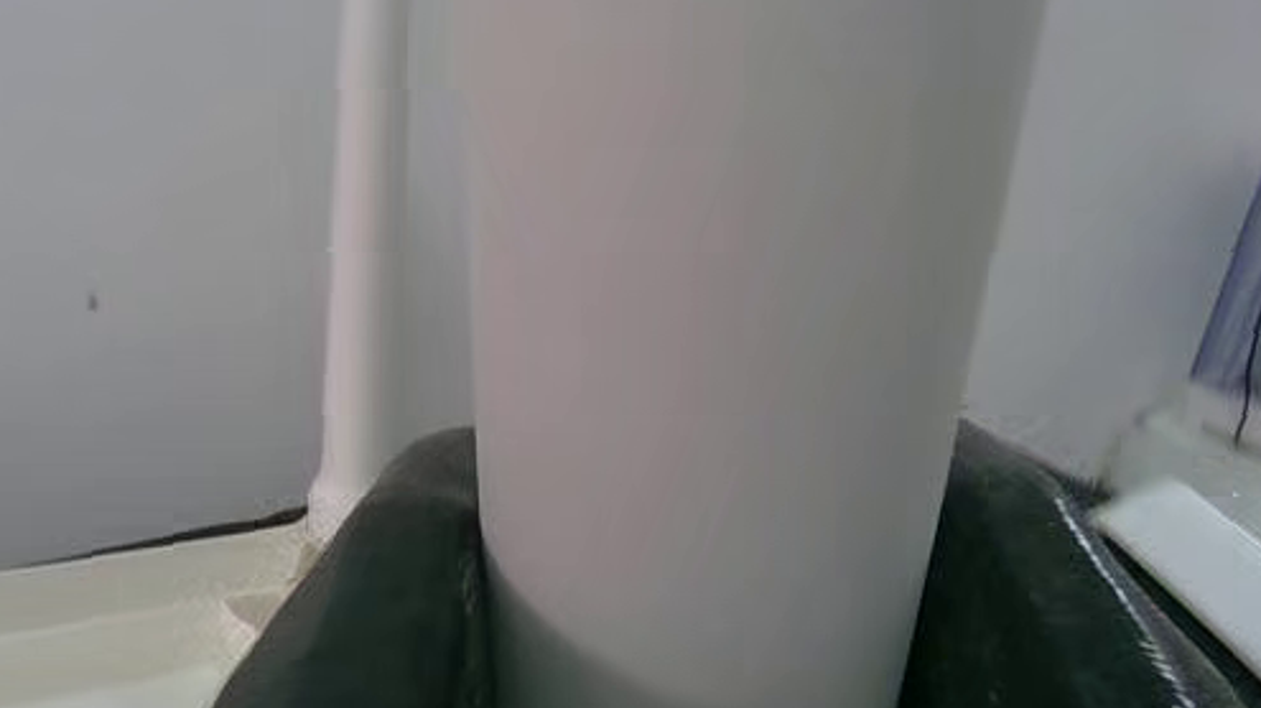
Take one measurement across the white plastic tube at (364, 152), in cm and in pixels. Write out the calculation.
Physical size ~ 2.8 cm
Edge pixels: (336, 150), (405, 155)
Size in the image = sqrt((405 - 336)**2 + (155 - 150)**2) = 69 px
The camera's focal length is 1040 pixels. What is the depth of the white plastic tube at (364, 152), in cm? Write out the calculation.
Distance = focal length * physical size / size in the image = 1040 * 2.8 / 69 = 42.2 cm
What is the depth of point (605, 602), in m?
0.065
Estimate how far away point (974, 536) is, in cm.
6.9
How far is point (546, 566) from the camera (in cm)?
6.7
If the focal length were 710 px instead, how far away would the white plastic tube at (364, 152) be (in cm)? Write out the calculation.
Distance = focal length * physical size / size in the image = 710 * 2.8 / 69 = 28.8 cm
